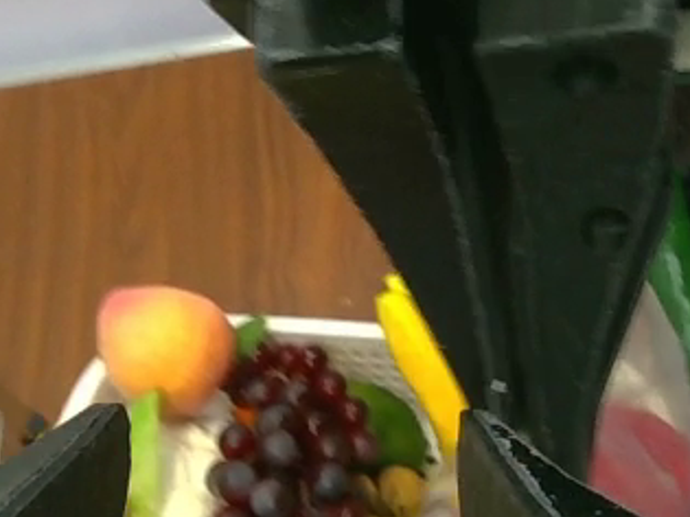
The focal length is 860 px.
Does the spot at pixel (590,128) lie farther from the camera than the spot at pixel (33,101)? No.
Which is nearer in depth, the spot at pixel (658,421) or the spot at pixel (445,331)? The spot at pixel (445,331).
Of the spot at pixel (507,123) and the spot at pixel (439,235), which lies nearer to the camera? The spot at pixel (507,123).
